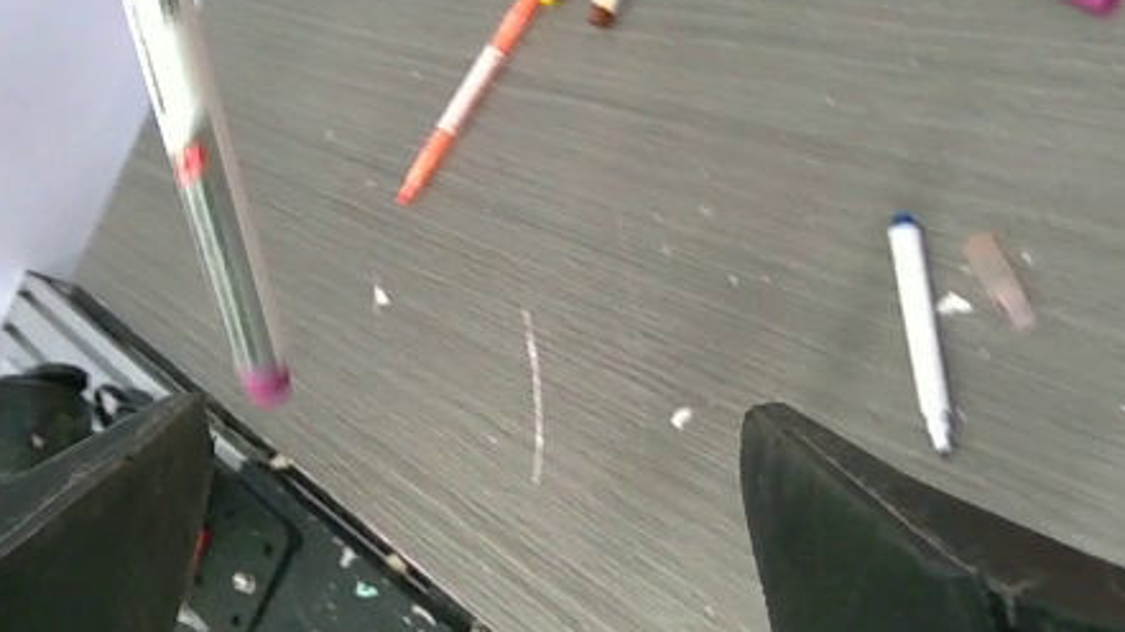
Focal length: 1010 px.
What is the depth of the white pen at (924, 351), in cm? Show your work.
True size ≈ 8.4 cm
Endpoints: (901, 214), (943, 455)
Apparent size = √((943 - 901)² + (455 - 214)²) = 245 px
Distance from the camera = focal length × true size / apparent size = 1010 × 8.4 / 245 = 34.6 cm
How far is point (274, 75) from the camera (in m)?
0.64
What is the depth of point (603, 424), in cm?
41.2
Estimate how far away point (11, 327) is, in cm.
77.5
